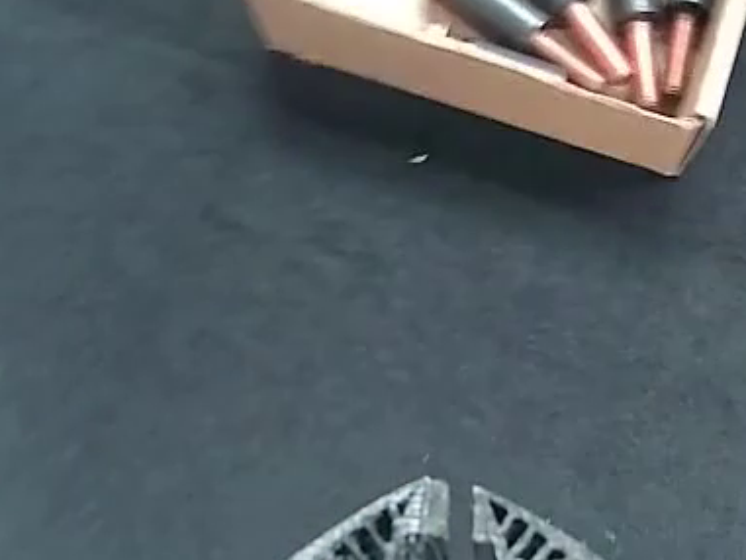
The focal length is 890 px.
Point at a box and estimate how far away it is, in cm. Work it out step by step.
Location: (435, 69)
Edge pixels: (267, 45), (739, 45)
Size in the image = 739 − 267 = 472 px
Real size ≈ 16.0 cm
Distance = focal length × real size ÷ size in the image = 890 × 16.0 ÷ 472 = 30.2 cm
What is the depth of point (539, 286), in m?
0.319
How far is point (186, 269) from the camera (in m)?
0.314
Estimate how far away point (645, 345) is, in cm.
31.5
